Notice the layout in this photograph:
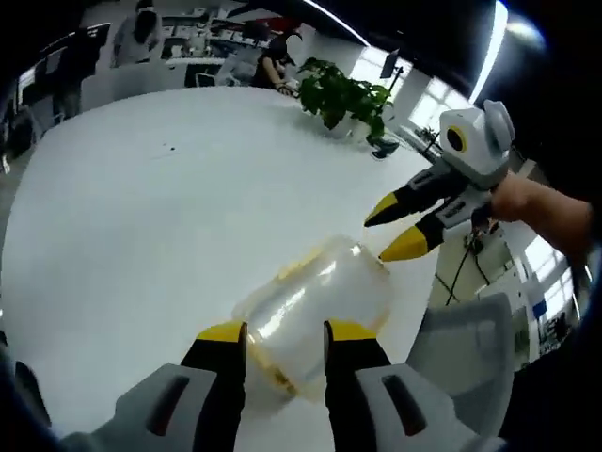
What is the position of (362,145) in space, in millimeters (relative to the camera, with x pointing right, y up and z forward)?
(291, 353, 769)

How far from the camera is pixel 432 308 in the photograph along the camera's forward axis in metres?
0.30

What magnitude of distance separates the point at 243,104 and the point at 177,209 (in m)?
0.61

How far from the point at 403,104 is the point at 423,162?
3626mm

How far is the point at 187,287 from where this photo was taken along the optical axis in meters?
0.20

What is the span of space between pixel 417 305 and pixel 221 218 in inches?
14.60

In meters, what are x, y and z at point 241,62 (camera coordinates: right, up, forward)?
(-0.643, 1.993, 1.725)

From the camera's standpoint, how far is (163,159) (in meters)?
0.32

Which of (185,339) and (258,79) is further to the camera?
(258,79)

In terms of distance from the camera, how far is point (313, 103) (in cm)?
62.6

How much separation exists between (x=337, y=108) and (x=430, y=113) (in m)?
4.59

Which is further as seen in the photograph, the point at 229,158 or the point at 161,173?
the point at 229,158

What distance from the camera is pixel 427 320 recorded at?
0.949 ft

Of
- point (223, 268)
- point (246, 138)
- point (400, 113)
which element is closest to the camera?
point (223, 268)

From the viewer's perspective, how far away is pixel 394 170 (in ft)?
2.35

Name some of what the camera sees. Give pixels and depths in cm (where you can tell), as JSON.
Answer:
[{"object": "white table", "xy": [141, 207], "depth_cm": 24.2}, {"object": "clear plastic container", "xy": [315, 301]}, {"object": "potted plant", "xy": [343, 95], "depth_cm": 53.8}, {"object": "grey chair", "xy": [460, 330]}]

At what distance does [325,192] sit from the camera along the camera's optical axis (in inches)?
16.59

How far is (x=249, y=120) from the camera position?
56.6cm
